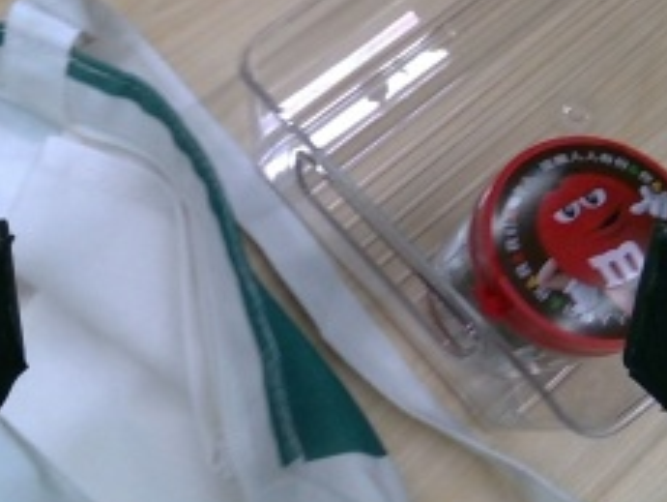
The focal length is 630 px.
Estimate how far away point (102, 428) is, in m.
0.23
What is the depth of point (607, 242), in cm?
17.6
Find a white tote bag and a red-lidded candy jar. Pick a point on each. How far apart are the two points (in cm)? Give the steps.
White tote bag: at (111, 262), depth: about 21.9 cm
Red-lidded candy jar: at (575, 245), depth: about 17.6 cm
Difference in the image plane: about 14.2 cm
Depth difference = 21.9 - 17.6 = 4.3 cm
Straight-line distance = sqrt(difference in the image plane^2 + depth difference^2) = sqrt(14.2^2 + 4.3^2) = 14.8 cm
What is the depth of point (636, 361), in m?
0.09
